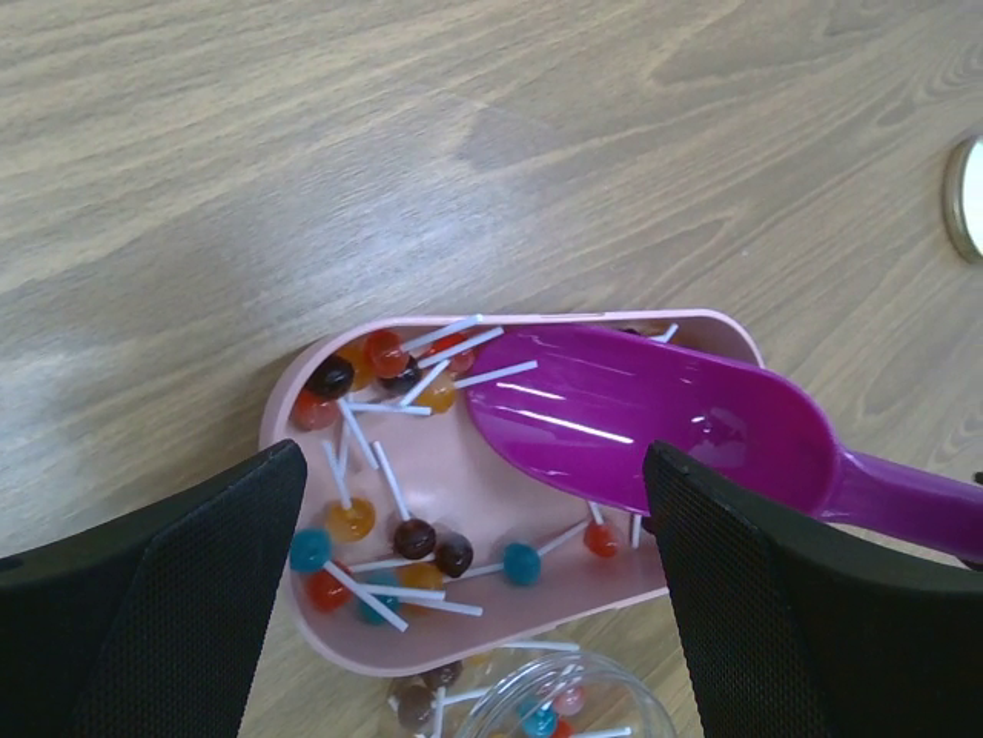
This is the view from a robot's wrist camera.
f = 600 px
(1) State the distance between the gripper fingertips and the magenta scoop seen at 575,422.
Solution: Roughly 7.9 centimeters.
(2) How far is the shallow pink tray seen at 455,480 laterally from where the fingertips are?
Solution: Left by 0.8 centimeters.
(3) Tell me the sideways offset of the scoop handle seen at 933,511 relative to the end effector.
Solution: Right by 14.1 centimeters.
